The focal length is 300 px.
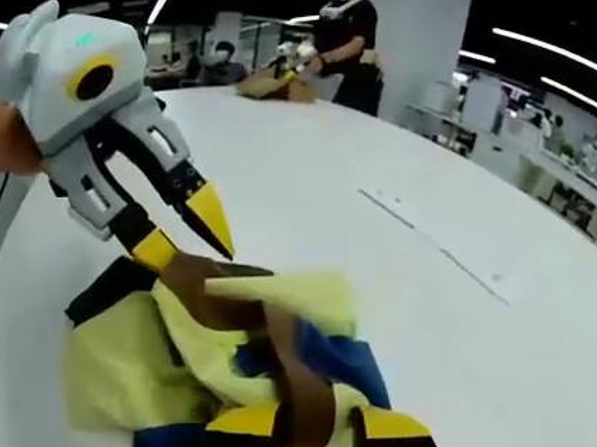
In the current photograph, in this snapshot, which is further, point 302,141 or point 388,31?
point 388,31

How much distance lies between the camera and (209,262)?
0.16 m

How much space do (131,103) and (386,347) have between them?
26.5 cm

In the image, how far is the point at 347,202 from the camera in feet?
1.45

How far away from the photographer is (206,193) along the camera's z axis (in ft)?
0.58

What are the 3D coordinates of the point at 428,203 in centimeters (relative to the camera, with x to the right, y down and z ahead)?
(22.4, -3.9, 48.7)

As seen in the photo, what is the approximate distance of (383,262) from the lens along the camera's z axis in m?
0.32

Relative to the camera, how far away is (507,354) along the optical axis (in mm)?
221

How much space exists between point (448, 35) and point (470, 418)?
3.50 meters

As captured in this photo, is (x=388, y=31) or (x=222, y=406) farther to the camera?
(x=388, y=31)

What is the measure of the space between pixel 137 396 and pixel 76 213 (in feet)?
0.38

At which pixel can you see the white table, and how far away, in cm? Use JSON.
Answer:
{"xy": [522, 327], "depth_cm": 25.3}

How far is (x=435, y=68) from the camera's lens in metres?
2.62

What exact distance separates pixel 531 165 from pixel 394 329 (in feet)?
8.17

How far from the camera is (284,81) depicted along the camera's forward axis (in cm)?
123.9

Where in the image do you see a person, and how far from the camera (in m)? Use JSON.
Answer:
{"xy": [343, 37], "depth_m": 1.410}

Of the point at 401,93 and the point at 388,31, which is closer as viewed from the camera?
the point at 388,31

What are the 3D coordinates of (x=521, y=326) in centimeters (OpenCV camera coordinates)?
(25.3, 10.8, 25.5)

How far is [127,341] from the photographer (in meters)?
0.16
